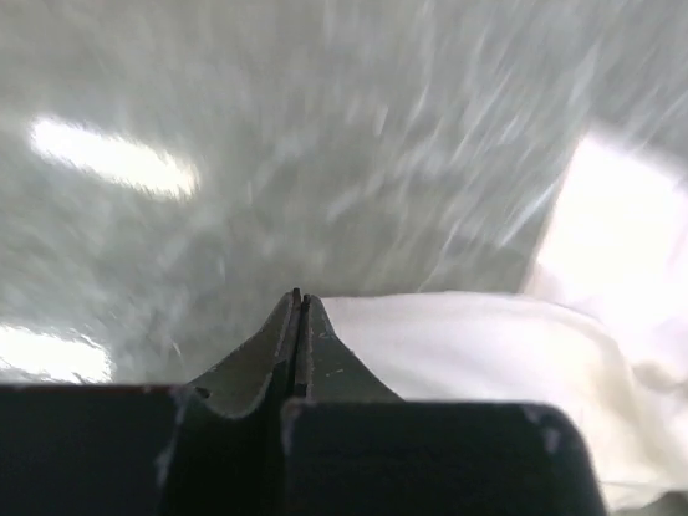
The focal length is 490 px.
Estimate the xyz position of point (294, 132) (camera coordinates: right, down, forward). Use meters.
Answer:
(-0.029, -0.072, 0.277)

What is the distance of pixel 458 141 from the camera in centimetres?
31.4

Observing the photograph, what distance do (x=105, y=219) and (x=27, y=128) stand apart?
0.186 ft

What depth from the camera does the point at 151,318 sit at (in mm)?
259

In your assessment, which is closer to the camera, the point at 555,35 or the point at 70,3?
the point at 70,3

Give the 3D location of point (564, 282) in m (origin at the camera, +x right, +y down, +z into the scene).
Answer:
(0.151, 0.017, 0.340)

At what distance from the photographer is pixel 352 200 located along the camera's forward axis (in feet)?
0.961

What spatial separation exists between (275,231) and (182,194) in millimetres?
55

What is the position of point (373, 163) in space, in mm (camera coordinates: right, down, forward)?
(18, -57, 296)

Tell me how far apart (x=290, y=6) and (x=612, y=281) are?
11.40 inches

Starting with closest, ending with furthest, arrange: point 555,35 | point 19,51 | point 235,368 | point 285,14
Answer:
point 235,368 < point 19,51 < point 285,14 < point 555,35

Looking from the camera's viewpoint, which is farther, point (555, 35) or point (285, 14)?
point (555, 35)

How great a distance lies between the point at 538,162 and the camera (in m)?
0.337

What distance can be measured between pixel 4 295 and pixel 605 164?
387 millimetres

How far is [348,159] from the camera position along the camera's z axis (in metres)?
0.290

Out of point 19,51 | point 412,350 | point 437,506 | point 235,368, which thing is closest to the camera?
point 437,506

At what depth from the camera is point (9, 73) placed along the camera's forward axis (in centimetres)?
22.6

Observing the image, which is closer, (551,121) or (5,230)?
(5,230)

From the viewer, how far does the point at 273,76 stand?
27.0cm

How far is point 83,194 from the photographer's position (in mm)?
242

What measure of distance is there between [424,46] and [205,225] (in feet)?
0.569

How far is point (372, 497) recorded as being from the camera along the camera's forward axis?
30 mm
